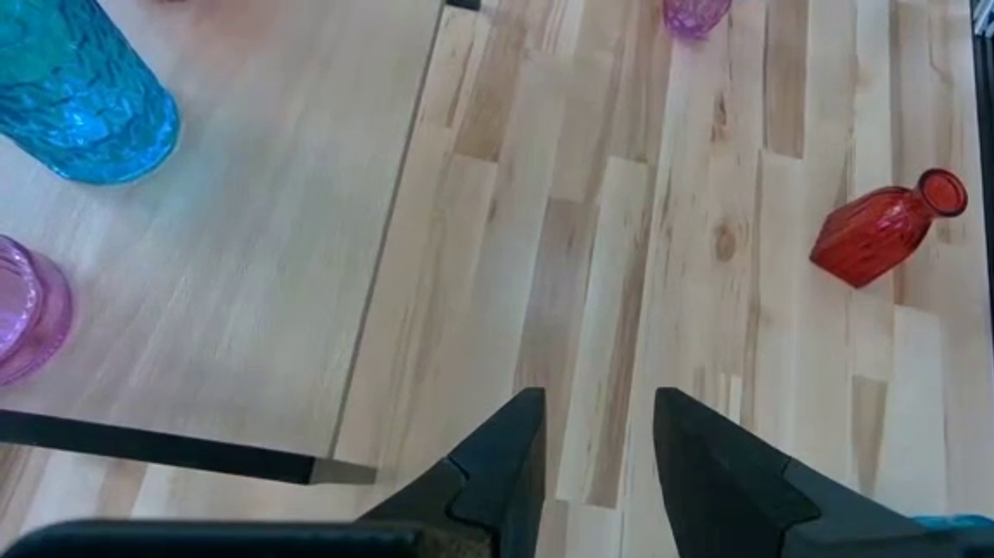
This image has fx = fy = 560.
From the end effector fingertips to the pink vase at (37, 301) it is 251 millimetres.
